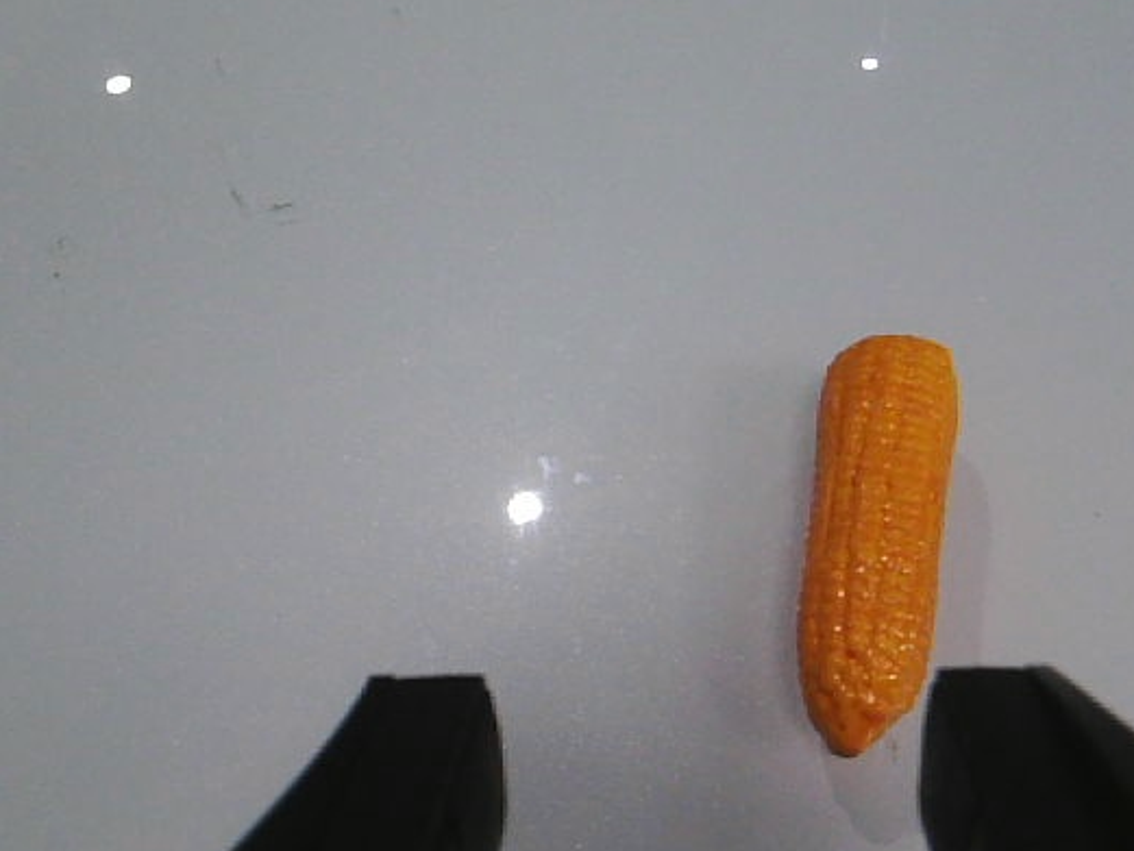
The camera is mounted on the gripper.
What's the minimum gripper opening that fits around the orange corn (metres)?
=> Around 0.038 m.
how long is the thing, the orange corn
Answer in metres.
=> Around 0.132 m.
